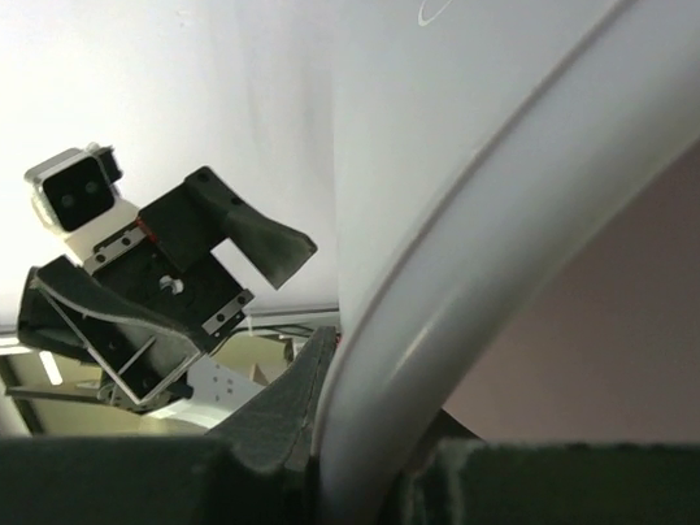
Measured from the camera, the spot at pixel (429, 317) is 6.3 cm away.
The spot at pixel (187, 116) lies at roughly 68.3 cm from the camera.
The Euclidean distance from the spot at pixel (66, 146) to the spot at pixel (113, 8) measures 18.7 cm.
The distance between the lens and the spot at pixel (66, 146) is 69.8 cm.
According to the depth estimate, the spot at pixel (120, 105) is 67.2 cm from the camera.
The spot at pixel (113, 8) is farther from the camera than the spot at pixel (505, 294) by 54.5 cm.
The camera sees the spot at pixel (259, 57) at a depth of 64.9 cm.
